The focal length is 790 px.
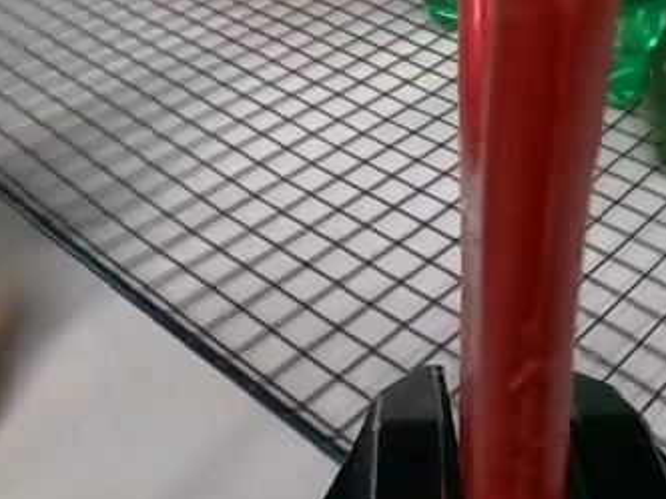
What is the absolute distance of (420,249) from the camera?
239 mm

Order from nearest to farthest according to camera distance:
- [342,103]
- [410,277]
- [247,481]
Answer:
[247,481] → [410,277] → [342,103]

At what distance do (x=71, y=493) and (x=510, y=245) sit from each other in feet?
0.52

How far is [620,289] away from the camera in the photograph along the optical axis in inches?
8.72

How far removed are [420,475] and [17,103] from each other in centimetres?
28.7

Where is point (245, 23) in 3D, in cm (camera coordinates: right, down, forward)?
(-3.7, -9.8, 35.8)

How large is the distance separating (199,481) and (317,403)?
3.4 centimetres

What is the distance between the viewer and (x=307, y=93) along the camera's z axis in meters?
0.31

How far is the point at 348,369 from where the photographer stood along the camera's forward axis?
8.03 inches

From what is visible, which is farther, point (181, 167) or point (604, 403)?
point (181, 167)

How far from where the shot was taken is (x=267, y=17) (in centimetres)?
36.0

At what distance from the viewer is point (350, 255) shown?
239mm

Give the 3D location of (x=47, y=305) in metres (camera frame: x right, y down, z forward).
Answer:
(-0.080, 0.016, 0.230)

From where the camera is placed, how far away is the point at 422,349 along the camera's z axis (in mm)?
207

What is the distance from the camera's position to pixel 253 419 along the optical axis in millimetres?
194

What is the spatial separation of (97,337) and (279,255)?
0.187 ft

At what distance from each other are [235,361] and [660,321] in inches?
4.57

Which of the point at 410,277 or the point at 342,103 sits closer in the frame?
the point at 410,277

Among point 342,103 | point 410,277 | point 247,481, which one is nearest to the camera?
point 247,481

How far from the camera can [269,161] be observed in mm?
279

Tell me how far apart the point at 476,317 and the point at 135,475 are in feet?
0.49

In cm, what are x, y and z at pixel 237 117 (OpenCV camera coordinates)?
(-3.4, -4.8, 30.2)

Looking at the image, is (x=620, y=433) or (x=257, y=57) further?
(x=257, y=57)
